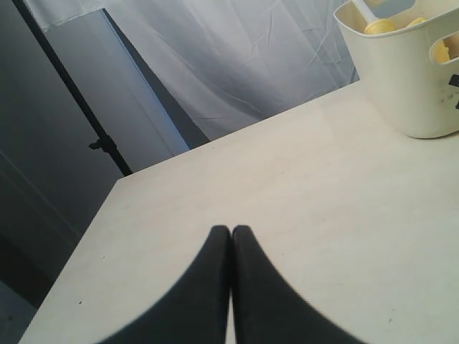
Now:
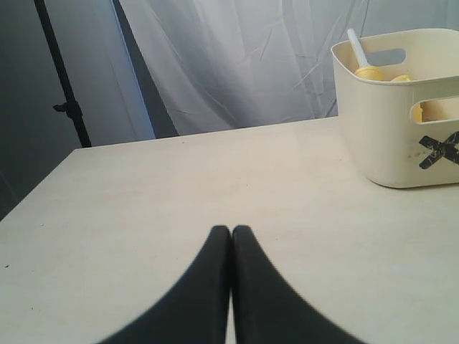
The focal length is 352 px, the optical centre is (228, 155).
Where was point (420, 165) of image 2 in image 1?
[456, 106]
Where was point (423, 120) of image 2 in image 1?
[451, 58]
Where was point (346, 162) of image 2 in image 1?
[378, 124]
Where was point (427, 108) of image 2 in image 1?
[453, 45]
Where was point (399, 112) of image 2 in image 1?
[417, 58]
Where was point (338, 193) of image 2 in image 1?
[377, 158]
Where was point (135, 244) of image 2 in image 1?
[188, 255]
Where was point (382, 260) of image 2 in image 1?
[438, 215]
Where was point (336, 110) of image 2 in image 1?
[357, 74]
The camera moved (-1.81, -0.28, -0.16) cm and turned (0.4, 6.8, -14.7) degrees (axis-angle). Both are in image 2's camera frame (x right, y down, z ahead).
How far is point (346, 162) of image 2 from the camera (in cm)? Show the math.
In image 1: (378, 124)
Lens distortion: small
Corrected for the turn = (378, 124) rotated by (-0.4, -6.8, 14.7) degrees = (334, 160)
Disparity in x = 334 - 346 = -12 px
Pixels from centre = 334 - 228 = 106 px
Depth = (focal length * move right - pixels from centre * move ahead) / disparity = (352 * (-1.81) - 106 * (-0.16)) / (-12) = (-637.12 - (-16.96)) / (-12) = -620.16 / (-12) = 51.7 cm
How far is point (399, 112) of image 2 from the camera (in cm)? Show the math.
In image 1: (417, 58)
Lens distortion: small
Corrected for the turn = (417, 58) rotated by (-0.4, -6.8, 14.7) degrees = (383, 109)
Disparity in x = 383 - 399 = -16 px
Pixels from centre = 383 - 228 = 155 px
Depth = (focal length * move right - pixels from centre * move ahead) / disparity = (352 * (-1.81) - 155 * (-0.16)) / (-16) = (-637.12 - (-24.8)) / (-16) = -612.32 / (-16) = 38.3 cm
